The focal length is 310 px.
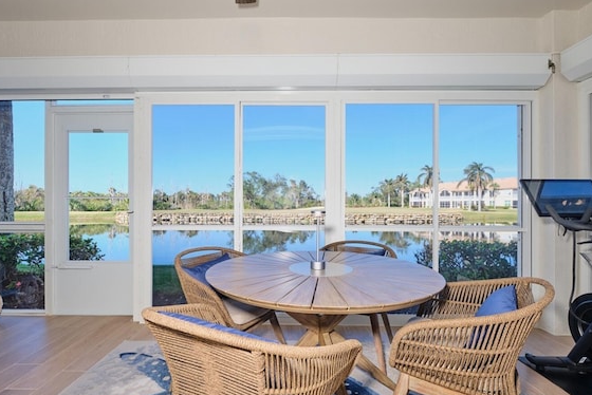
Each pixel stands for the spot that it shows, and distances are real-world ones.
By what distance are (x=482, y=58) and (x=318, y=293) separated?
2864 millimetres

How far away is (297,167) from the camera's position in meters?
3.21

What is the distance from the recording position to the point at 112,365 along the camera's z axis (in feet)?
7.26

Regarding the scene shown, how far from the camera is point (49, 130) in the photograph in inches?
131

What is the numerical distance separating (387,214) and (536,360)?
163 centimetres

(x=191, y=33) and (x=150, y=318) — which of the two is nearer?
(x=150, y=318)

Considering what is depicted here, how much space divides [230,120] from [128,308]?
7.61ft

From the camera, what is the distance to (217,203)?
127 inches

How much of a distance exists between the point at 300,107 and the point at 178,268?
2052 millimetres

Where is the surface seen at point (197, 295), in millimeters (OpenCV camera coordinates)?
(-594, 588, 1807)

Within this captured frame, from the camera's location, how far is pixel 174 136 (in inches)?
127

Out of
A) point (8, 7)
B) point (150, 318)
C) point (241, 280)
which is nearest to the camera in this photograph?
point (150, 318)

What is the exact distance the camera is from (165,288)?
3188mm

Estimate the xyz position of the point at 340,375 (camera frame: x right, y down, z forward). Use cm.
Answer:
(17, 66, 112)

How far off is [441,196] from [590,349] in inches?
63.0

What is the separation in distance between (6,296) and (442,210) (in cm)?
482

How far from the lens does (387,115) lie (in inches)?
127

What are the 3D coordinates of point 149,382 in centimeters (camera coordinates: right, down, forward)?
(-99, 125, 201)

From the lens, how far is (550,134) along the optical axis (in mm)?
2964

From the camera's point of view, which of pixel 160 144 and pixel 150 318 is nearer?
pixel 150 318

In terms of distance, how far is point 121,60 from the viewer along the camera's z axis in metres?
2.95

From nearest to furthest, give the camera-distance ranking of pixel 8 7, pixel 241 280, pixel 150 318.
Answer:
1. pixel 150 318
2. pixel 241 280
3. pixel 8 7

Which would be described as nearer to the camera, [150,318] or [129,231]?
[150,318]
